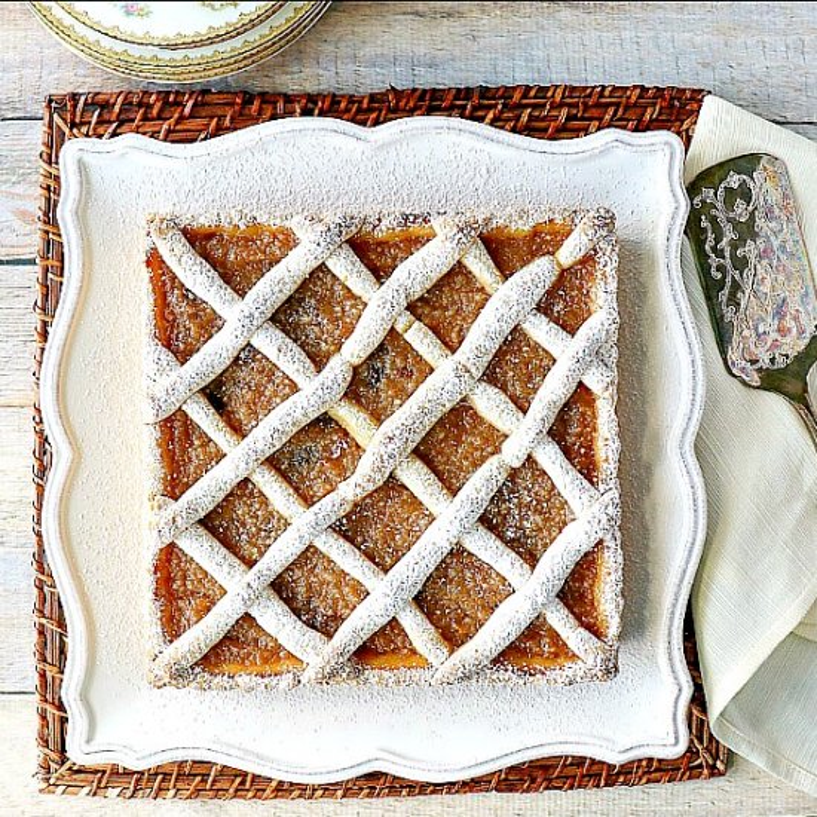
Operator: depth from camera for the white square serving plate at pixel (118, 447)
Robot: 836mm
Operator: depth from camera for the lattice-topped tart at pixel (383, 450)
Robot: 791mm
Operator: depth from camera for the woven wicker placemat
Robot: 854mm
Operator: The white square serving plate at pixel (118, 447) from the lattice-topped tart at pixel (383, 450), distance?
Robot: 141mm
